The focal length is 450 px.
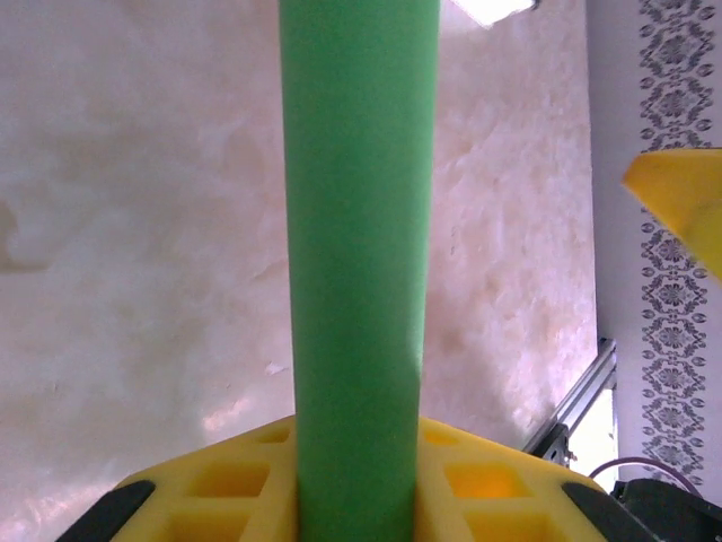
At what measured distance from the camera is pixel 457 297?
1.075ft

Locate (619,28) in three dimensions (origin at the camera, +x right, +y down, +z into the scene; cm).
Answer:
(33.2, -30.6, 54.6)

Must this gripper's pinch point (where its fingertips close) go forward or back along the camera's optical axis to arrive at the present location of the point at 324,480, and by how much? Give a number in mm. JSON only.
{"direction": "back", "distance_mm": 31}

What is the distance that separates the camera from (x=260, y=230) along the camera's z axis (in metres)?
0.204

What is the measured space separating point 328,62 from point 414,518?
68 mm

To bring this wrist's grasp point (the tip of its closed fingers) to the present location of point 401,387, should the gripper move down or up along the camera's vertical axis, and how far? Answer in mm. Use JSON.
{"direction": "up", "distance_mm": 19}

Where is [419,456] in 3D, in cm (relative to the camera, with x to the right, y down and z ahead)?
(1.1, 3.0, 7.3)

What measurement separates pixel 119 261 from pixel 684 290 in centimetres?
65.2

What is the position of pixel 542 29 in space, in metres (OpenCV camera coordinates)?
(0.178, -0.231, 0.415)

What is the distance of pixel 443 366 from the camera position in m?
0.319

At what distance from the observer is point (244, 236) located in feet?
0.649

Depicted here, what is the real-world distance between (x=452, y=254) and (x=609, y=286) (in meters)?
0.419

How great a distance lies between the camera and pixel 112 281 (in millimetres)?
160

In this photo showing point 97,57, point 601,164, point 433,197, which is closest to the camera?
point 97,57

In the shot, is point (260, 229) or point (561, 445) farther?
point (561, 445)

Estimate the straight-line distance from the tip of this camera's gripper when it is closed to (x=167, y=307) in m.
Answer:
0.112

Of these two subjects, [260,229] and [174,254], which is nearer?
[174,254]

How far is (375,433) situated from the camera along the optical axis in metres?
0.060

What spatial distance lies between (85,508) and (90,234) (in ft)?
0.320

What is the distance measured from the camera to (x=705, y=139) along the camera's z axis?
1.689ft

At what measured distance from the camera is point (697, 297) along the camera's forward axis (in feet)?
1.830

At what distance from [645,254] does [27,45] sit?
0.663m

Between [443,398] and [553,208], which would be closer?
[443,398]

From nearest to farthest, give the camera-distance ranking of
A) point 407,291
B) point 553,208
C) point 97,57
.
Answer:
point 407,291
point 97,57
point 553,208

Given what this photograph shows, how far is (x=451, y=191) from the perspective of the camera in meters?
0.316

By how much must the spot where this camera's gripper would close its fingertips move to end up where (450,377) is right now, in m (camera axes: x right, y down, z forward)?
(0.071, 0.041, 0.233)

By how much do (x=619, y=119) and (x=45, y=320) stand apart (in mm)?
650
